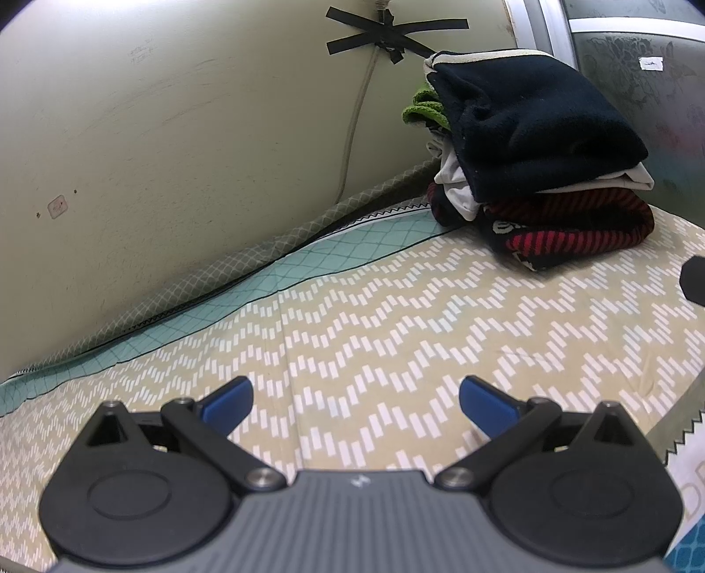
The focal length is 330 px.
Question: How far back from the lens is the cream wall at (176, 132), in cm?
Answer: 31.1cm

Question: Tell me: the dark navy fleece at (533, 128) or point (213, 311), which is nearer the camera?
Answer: the dark navy fleece at (533, 128)

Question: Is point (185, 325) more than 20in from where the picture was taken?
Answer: nope

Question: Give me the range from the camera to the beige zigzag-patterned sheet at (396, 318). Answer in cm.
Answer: 23.8cm

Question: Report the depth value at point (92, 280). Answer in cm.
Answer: 35.0cm

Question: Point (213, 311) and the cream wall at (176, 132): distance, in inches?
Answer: 8.9in

